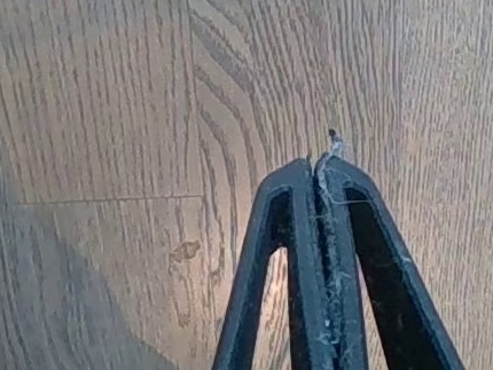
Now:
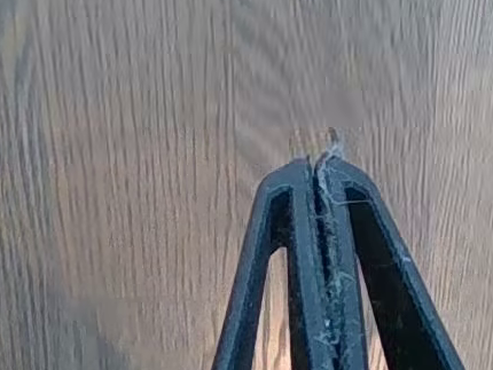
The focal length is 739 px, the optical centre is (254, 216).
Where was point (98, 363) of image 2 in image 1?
[59, 269]
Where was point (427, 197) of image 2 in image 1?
[398, 75]
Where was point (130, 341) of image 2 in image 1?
[91, 245]
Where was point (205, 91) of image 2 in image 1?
out of view
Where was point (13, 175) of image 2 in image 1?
out of view
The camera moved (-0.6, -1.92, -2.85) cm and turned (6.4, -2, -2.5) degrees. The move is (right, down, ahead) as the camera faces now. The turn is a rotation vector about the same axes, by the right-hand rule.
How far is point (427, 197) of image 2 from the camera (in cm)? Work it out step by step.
Match in image 1: (398, 75)
Lens distortion: small
Without the rotation = (398, 75) rotated by (-6.4, 2, 2.5) degrees = (427, 165)
Parallax in y = 165 - 197 = -32 px
Pixels from centre = 165 - 216 = -51 px
Depth = (focal length * move down - pixels from centre * move ahead) / parallax = (739 * (-1.92) - (-51) * (-2.85)) / (-32) = (-1418.88 - 145.35) / (-32) = -1564.23 / (-32) = 48.9 cm
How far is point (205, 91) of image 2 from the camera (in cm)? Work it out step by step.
Match in image 1: out of view, so can't triangulate
Estimated depth: about 47.0 cm
